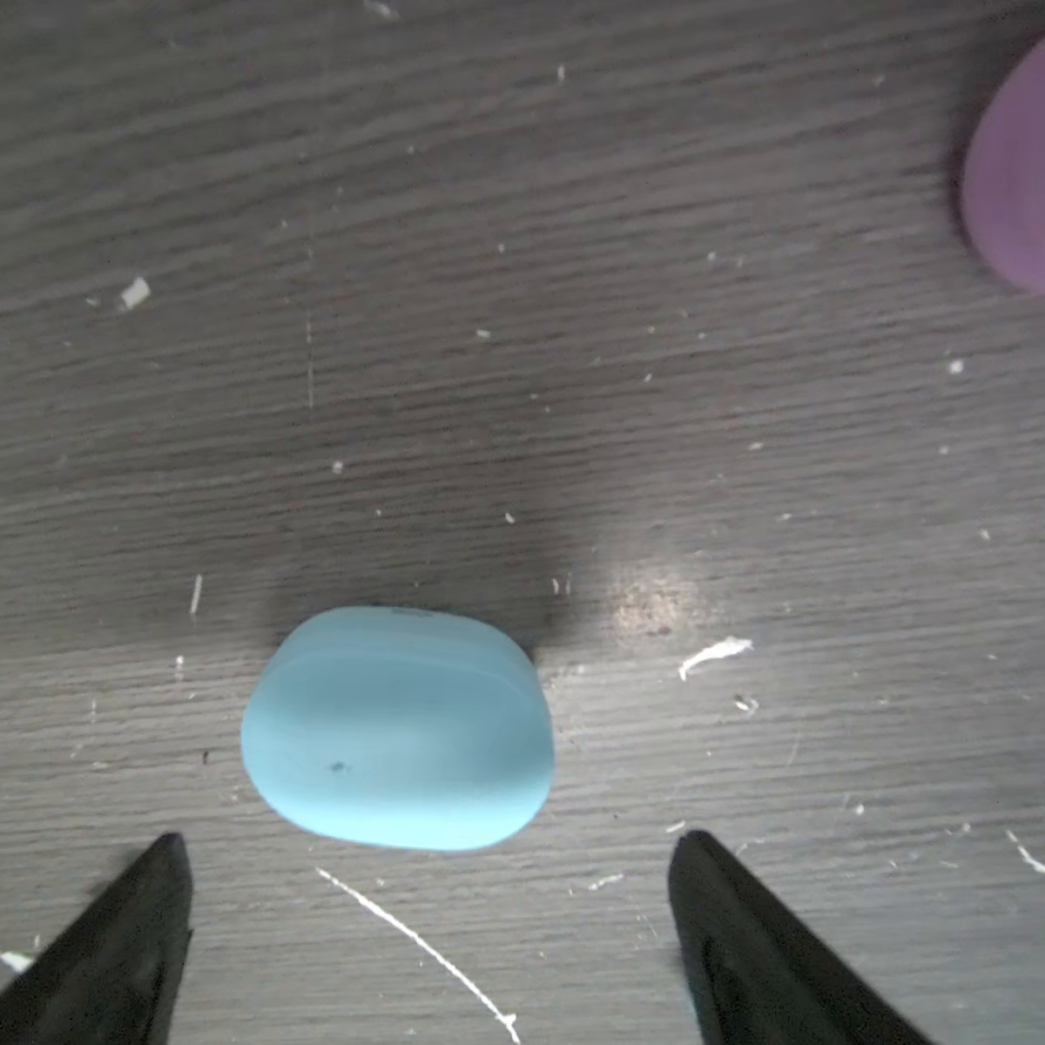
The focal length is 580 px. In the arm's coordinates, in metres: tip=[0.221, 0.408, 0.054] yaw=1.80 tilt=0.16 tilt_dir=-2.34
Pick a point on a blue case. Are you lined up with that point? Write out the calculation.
Blue case: pixel (396, 729)
Spot straight below the gripper: (453, 799)
Gap right in the image ≈ -0.010 m
Gap up in the image ≈ 0.014 m
Image right, in the arm's axes = (cos(yaw), sin(yaw)) = (cos(1.80), sin(1.80)) = (-0.227, 0.974)
Image up, in the arm's axes = (-sin(yaw), cos(yaw)) = (-0.974, -0.227)
Move = gap right × image right + gap up × image up = -0.010 × (-0.227, 0.974) + 0.014 × (-0.974, -0.227) = (-0.011, -0.013) m
Goal = tip + move = (0.221, 0.408) + (-0.011, -0.013) = (0.210, 0.395) m
Distance to move = √((-0.011)² + (-0.013)²) = 0.017 m
Lined up (within 0.02 m)? 0.017 < 0.02, so yes
